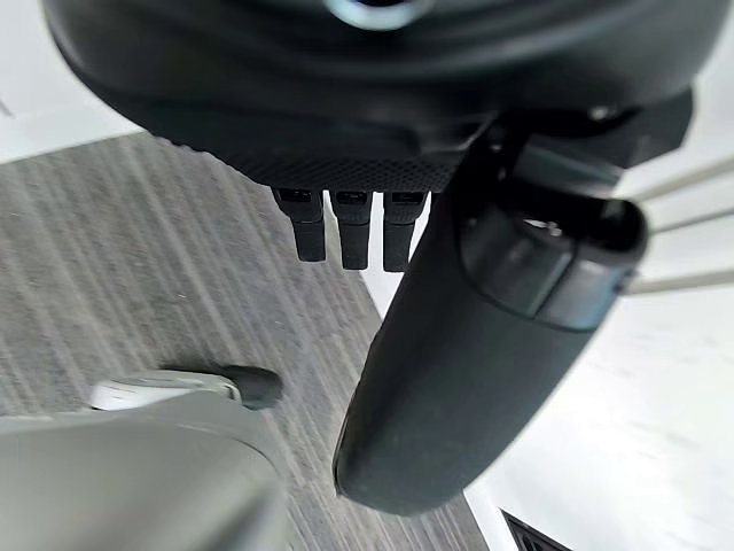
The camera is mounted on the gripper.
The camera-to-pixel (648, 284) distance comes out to 0.259 m.
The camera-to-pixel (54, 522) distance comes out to 0.138 m.
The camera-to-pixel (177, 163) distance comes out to 0.579 m.
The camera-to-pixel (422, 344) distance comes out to 0.049 m.
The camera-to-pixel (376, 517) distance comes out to 0.647 m.
